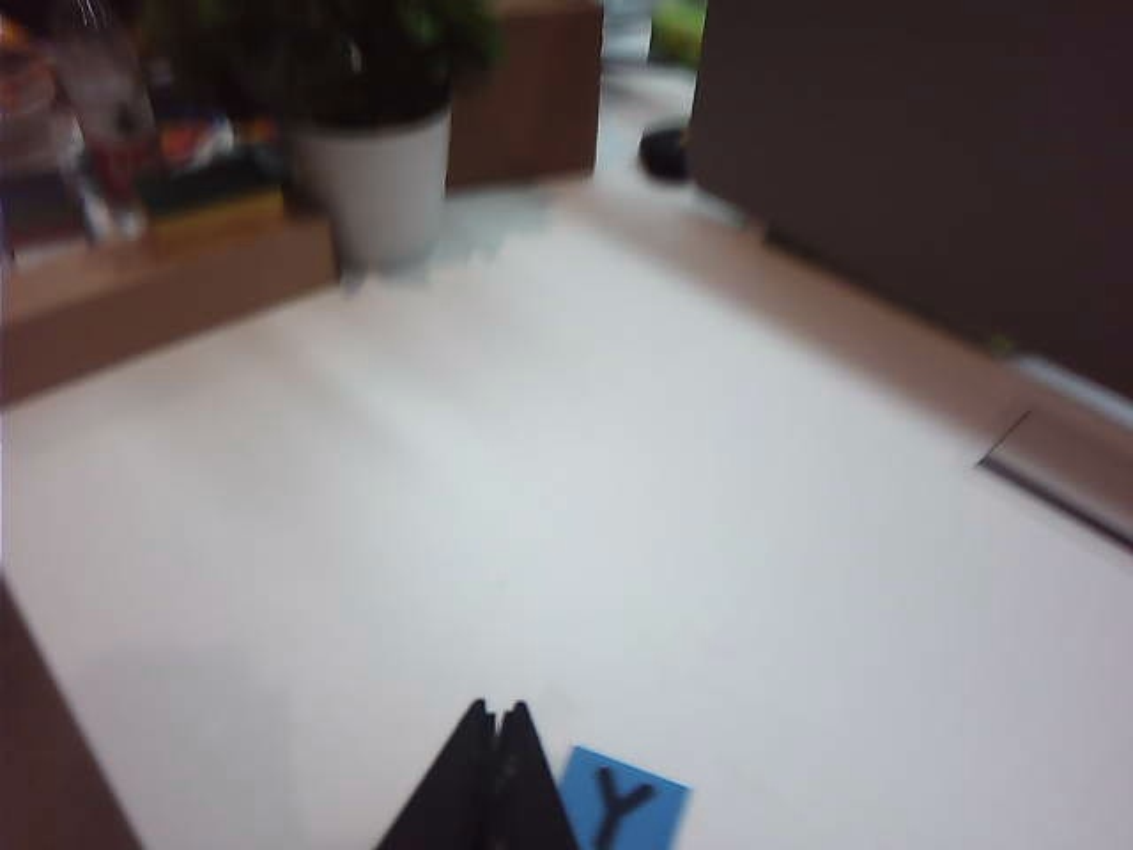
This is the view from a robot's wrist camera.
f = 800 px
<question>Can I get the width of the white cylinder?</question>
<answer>Around 0.113 metres, I'd say.</answer>
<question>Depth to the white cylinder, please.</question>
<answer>I'd estimate 0.674 metres.</answer>
